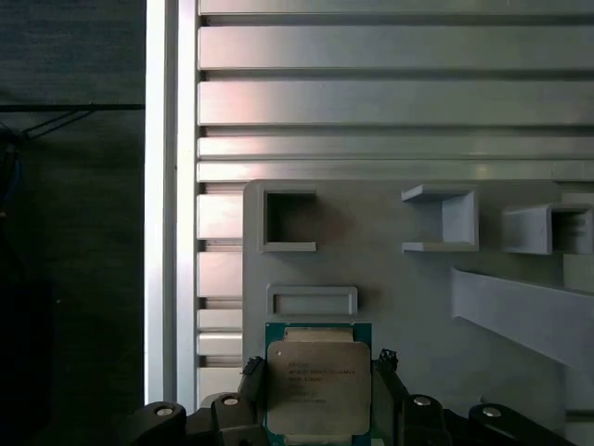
Can you tell how far the surface at (112, 128) is from the camera? Use a full sentence. The depth at the surface at (112, 128) is 111.1 centimetres.
Can you tell how far the shallow rectangular pocket at (311, 299) is from the camera? Use a full sentence. The depth at the shallow rectangular pocket at (311, 299) is 23.6 centimetres.
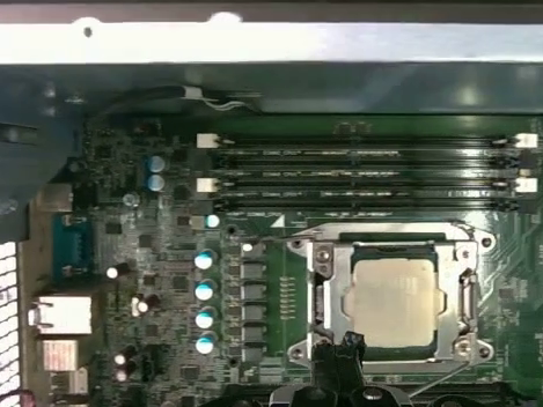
Can you tell how far the cpu at (398, 301) is from the camera? Use a full sentence. The depth at the cpu at (398, 301) is 22.1 centimetres.
Can you tell how far the surface at (323, 234) is from the camera? Use a full sentence. The depth at the surface at (323, 234) is 22.7 centimetres.
